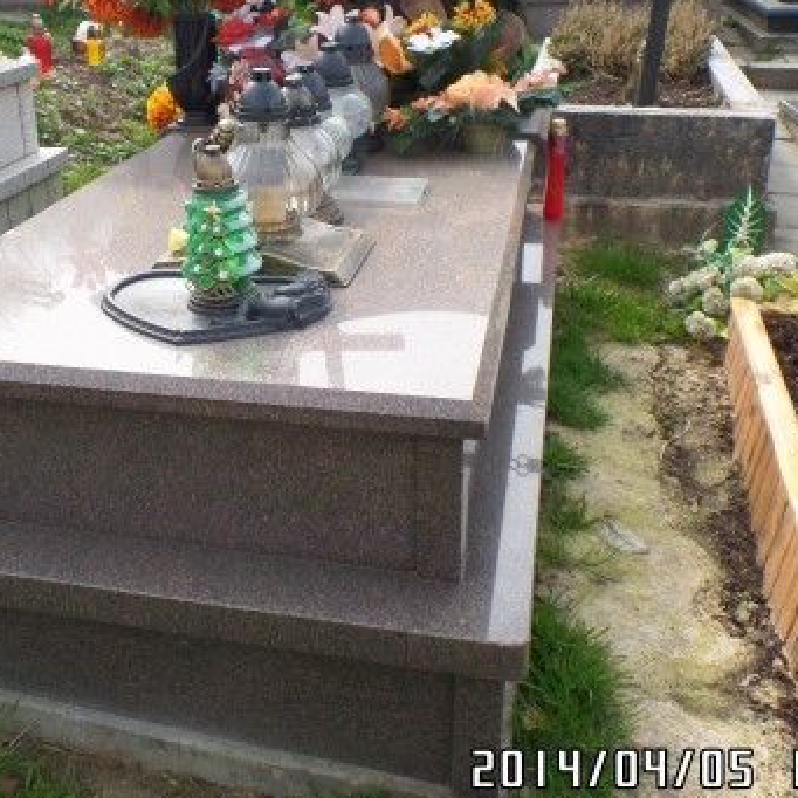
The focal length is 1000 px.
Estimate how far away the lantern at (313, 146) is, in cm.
214.8
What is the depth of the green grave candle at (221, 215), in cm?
170.8
